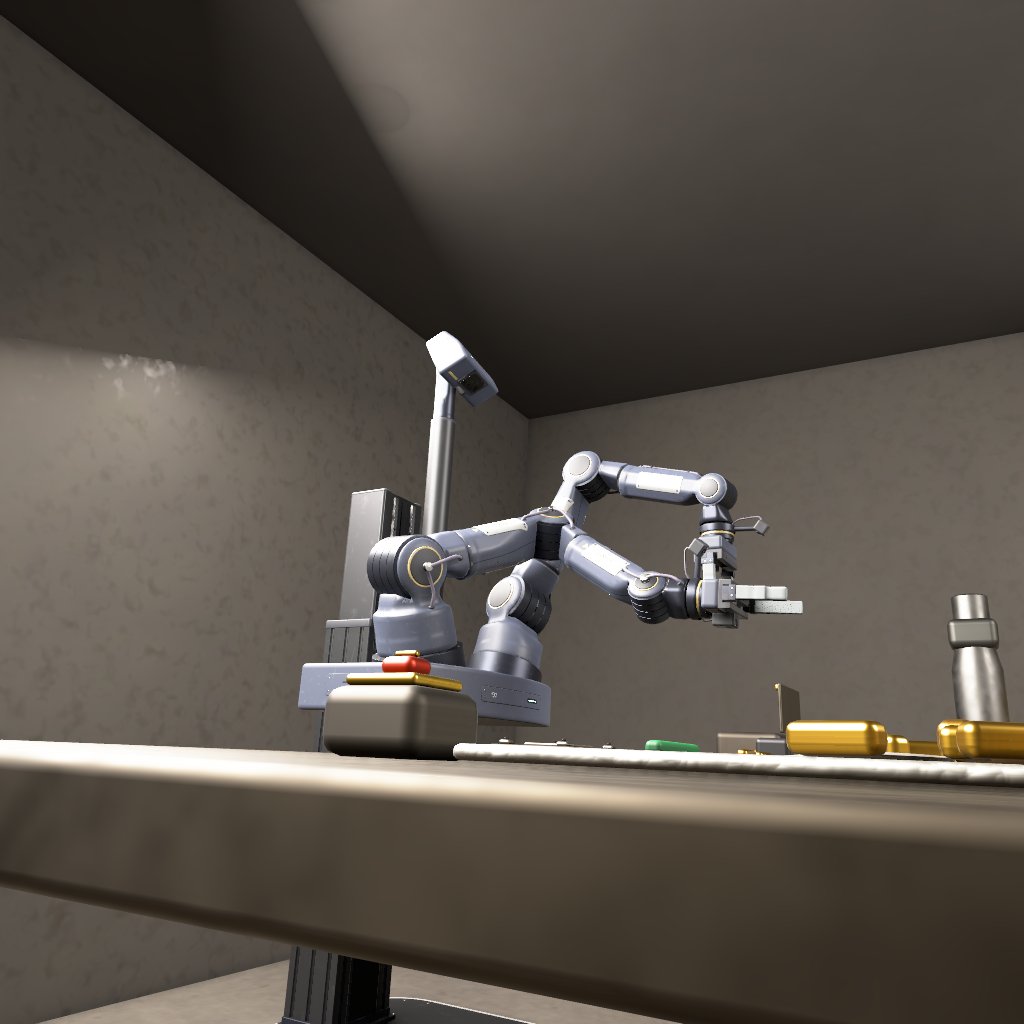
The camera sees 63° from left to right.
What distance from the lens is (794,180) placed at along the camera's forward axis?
113.86 inches

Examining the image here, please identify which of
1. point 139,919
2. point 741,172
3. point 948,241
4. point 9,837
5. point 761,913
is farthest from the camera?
point 948,241

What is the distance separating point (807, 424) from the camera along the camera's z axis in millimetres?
4180

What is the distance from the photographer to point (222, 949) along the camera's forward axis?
2.708m

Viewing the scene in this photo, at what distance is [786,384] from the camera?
4.292 meters

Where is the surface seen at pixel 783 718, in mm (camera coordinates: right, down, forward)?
(616, 469, 1878)

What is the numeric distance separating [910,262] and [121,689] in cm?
328.0

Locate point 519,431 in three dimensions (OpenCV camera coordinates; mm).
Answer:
(45, -478, 4917)

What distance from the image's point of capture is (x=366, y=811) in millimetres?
275

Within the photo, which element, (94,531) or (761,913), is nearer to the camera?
(761,913)

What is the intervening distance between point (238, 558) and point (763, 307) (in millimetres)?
2476

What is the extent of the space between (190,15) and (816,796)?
2777 mm

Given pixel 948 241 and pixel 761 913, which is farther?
pixel 948 241

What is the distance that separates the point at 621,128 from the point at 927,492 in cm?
224.6

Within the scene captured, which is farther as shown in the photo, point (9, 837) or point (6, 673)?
point (6, 673)

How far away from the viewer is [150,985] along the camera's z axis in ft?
8.107

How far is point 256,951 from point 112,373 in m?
1.984

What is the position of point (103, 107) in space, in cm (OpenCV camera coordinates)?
(-130.3, -129.1, 264.0)

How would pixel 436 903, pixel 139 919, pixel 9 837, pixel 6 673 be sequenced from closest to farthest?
1. pixel 436 903
2. pixel 9 837
3. pixel 6 673
4. pixel 139 919

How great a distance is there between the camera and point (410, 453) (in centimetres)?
391.9

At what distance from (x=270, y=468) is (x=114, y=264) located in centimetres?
86.8

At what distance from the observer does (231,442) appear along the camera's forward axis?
9.718 feet

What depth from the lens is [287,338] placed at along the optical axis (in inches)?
128.67
